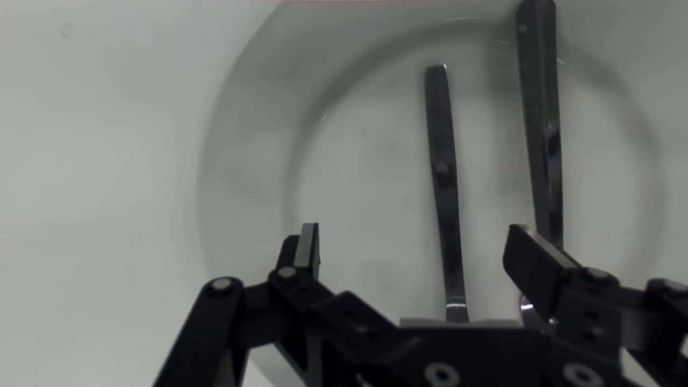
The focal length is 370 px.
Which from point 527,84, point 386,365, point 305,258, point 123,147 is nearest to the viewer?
point 386,365

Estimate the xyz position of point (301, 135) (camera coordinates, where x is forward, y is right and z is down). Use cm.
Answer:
(18.5, -1.9, -2.9)

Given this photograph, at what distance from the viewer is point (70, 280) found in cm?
22.3

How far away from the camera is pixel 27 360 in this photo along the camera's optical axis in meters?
0.23

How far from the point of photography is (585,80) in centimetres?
16.8

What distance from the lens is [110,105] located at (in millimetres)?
205

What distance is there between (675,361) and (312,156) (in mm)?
151

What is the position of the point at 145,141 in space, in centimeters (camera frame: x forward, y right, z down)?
(20.5, -10.7, -2.9)

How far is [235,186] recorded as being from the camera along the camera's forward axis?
184mm

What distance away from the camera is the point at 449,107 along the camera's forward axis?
17.6 cm

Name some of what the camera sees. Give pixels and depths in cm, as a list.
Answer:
- fork (539, 107): 16.1 cm
- dark metal knife (444, 162): 17.9 cm

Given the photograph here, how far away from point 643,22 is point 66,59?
285 millimetres

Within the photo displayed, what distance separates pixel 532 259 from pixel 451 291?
0.06 m

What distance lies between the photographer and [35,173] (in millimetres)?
216

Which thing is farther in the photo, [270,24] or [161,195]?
[161,195]

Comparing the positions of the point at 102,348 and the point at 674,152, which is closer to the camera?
the point at 674,152

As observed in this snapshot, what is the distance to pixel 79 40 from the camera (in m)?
0.20

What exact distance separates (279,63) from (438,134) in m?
0.08
